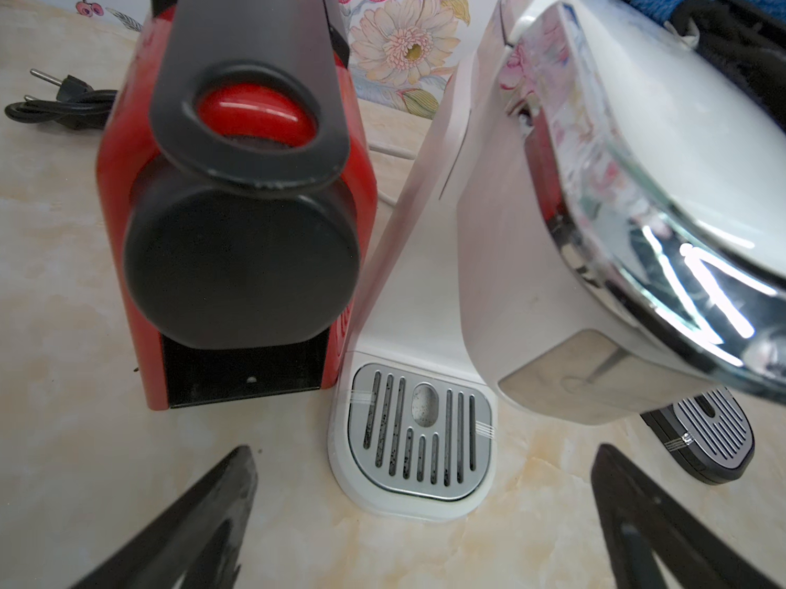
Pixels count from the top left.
The lateral shift required before the jaws line up with the drip tray seen at (418, 422) is 0.2 inches left.
The axial distance from the jaws to the drip tray seen at (418, 422) is 4.2 inches.
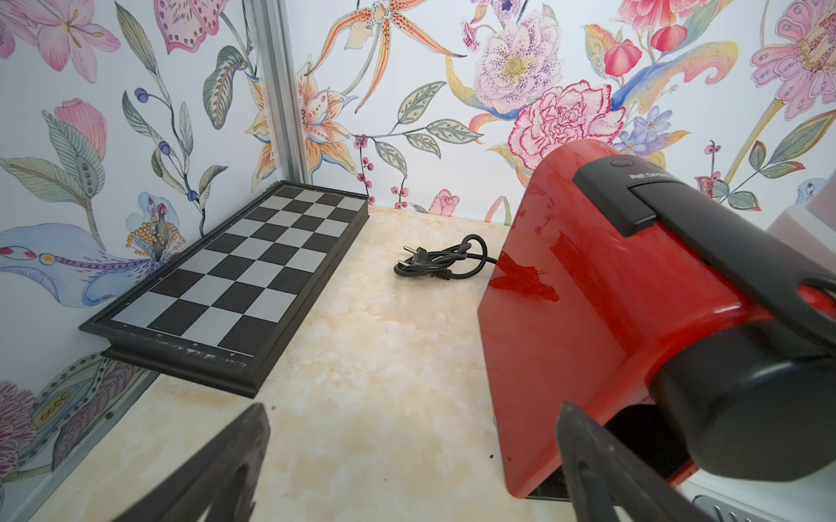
The lateral shift required before the jaws line up with the red machine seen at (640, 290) is 4.0 inches right.
The axial distance from the jaws to the red machine is 1.9 inches.
